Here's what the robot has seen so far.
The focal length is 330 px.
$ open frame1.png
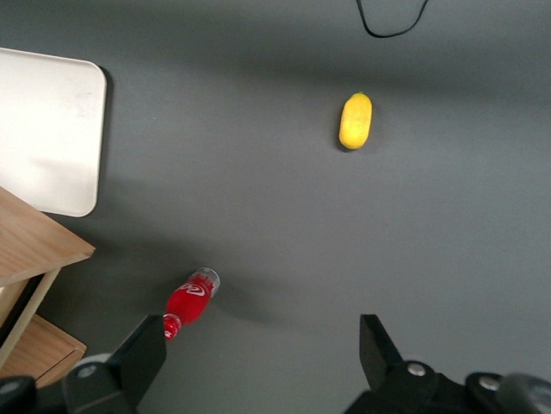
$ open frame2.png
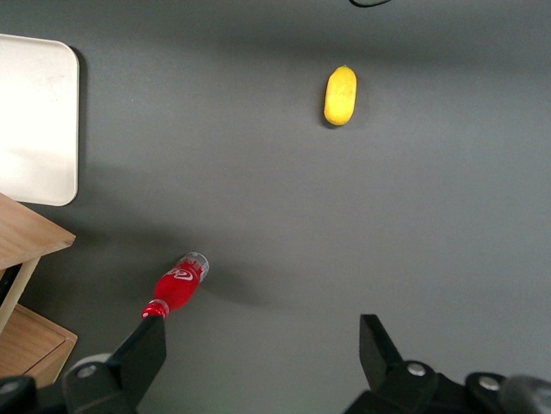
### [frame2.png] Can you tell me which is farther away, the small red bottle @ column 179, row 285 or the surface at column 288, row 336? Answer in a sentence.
Comparing the small red bottle @ column 179, row 285 with the surface at column 288, row 336, the object at greater depth is the surface at column 288, row 336.

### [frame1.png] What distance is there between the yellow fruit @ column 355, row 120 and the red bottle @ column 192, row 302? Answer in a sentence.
The estimated distance from the red bottle @ column 192, row 302 to the yellow fruit @ column 355, row 120 is 0.366 m.

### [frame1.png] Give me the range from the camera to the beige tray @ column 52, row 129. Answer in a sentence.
Measured from the camera, the beige tray @ column 52, row 129 is 0.579 m away.

